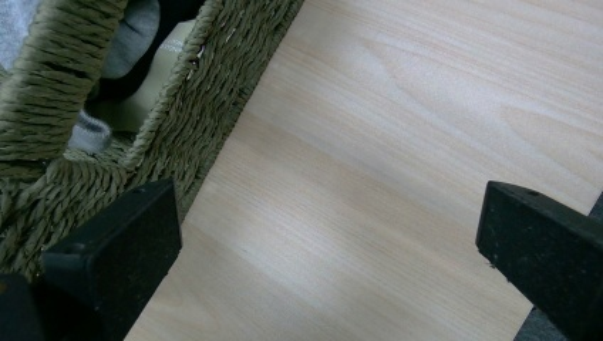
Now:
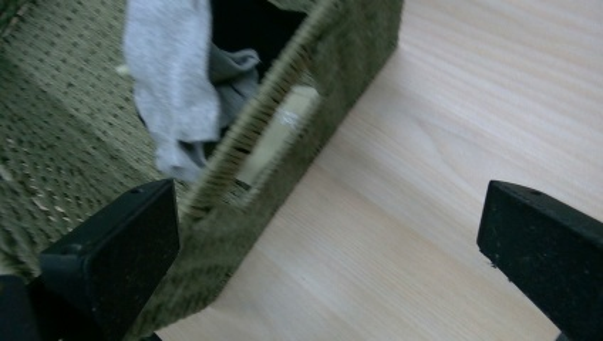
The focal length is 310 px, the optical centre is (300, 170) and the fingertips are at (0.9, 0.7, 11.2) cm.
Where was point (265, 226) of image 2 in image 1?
[195, 194]
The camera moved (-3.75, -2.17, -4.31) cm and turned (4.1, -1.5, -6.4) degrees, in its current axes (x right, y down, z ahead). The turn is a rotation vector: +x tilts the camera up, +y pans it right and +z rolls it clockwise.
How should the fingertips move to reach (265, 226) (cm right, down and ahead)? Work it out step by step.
Match in image 1: (195, 194)
Lens distortion: small
With the camera's turn undone = (195, 194) rotated by (-4.1, 1.5, 6.4) degrees = (200, 205)
Disparity in x = 200 - 265 = -65 px
Pixels from centre = 200 - 300 = -100 px
Depth = (focal length * move right - pixels from centre * move ahead) / disparity = (310 * (-3.75) - (-100) * (-4.31)) / (-65) = (-1162.5 - 431) / (-65) = -1593.5 / (-65) = 24.5 cm
Right of the camera = (x - centre x) * depth / focal length = (265 - 300) * 24.5 / 310 = -2.8 cm
Down from the camera = (y - centre y) * depth / focal length = (226 - 170) * 24.5 / 310 = 4.4 cm
Offset = (right, down, depth) - fingertips = (-2.8, 4.4, 24.5) - (0.9, 0.7, 11.2) = (-3.7, 3.7, 13.3) cm
Would the fingertips close on that exact spot? no
